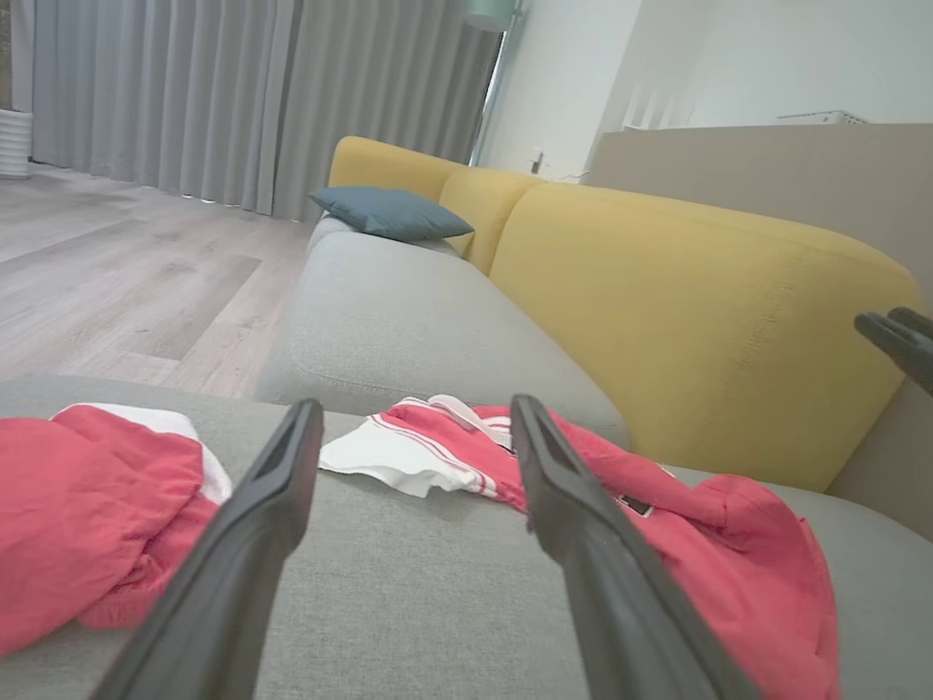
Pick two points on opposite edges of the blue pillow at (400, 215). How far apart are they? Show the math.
Physical span ≈ 63.7 cm
Opposite edges: (310, 194), (471, 232)
Span in the image = sqrt((471 - 310)^2 + (232 - 194)^2) = 165 px
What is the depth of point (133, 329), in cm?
131.6
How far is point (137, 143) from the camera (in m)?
3.238
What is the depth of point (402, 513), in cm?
34.2
